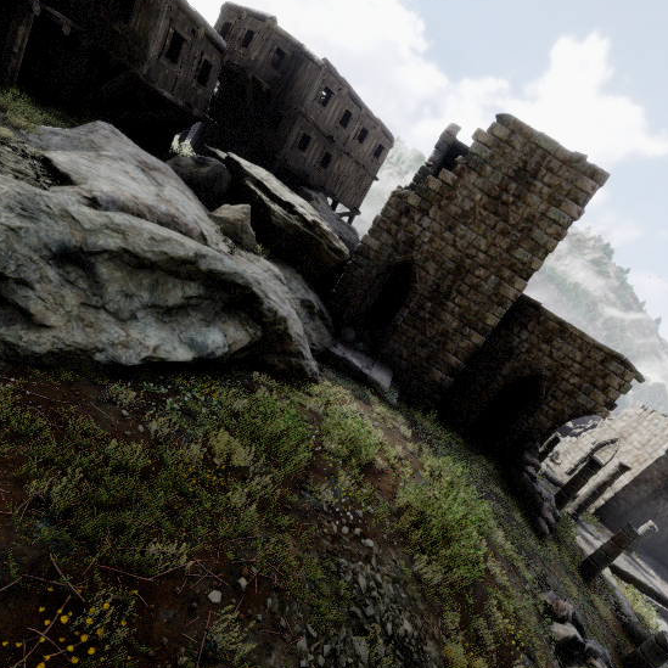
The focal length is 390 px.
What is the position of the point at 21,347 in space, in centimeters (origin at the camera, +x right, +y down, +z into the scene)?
(-407, 19, 519)

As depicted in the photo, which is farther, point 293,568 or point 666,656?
point 666,656

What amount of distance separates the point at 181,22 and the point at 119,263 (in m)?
13.3

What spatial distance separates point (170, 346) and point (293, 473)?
315 cm

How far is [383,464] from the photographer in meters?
8.86

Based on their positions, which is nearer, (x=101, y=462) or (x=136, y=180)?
(x=101, y=462)

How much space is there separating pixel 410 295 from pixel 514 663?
11.4 meters

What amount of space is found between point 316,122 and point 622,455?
27997 millimetres

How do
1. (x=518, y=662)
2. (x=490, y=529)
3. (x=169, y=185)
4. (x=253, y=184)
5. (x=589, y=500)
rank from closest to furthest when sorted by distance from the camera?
(x=518, y=662) < (x=490, y=529) < (x=169, y=185) < (x=253, y=184) < (x=589, y=500)

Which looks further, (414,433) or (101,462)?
(414,433)

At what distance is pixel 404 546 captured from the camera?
6420 mm

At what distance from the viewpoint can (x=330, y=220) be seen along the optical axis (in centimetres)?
2120

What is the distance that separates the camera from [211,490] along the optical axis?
191 inches

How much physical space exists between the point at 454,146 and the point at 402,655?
19.9 metres

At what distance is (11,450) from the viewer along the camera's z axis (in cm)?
378

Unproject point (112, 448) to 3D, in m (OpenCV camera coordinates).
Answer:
(-2.52, 1.32, 4.46)

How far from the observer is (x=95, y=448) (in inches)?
168

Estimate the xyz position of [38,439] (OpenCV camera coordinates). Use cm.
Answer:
(-307, 111, 409)

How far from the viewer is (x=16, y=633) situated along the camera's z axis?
2631 millimetres

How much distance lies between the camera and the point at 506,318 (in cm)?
1555

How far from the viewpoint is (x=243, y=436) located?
6388 mm

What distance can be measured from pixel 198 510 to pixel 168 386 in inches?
97.3

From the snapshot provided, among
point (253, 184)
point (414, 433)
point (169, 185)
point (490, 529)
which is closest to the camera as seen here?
point (490, 529)
